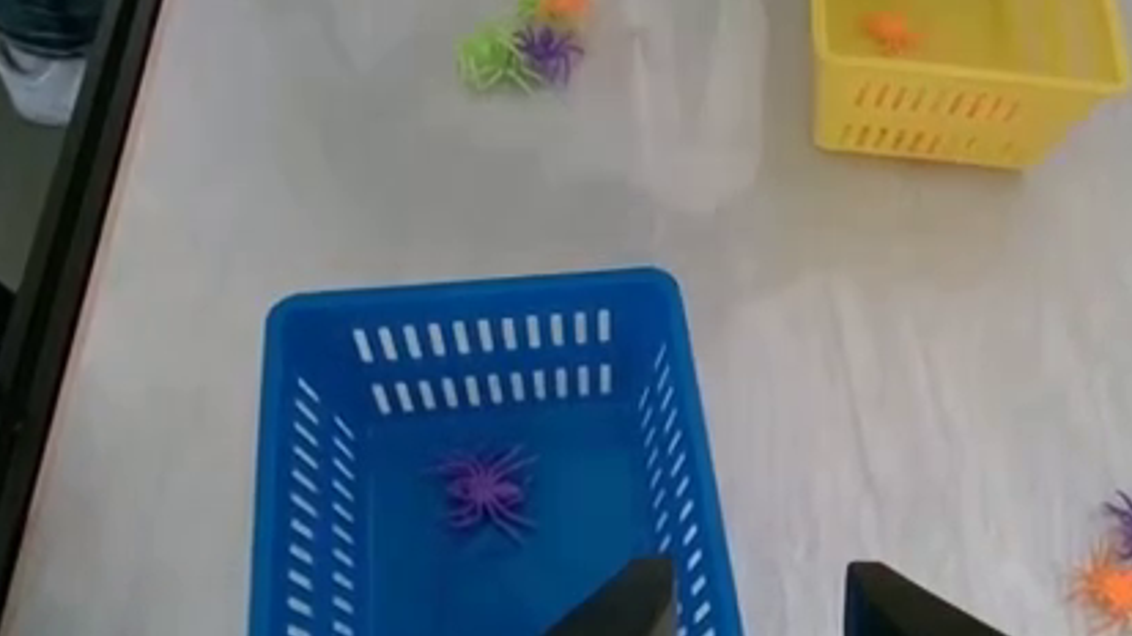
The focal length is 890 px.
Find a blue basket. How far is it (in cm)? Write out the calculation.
Location: (319, 634)
Endpoints: (251, 587), (727, 553)
Size in the image = sqrt((727 - 251)^2 + (587 - 553)^2) = 477 px
Physical size ≈ 11.5 cm
Depth = focal length * physical size / size in the image = 890 * 11.5 / 477 = 21.5 cm
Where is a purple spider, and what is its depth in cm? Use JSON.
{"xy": [483, 483], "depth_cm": 27.9}
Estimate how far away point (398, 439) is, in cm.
28.3
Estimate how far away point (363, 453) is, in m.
0.28
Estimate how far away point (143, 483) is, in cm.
27.6
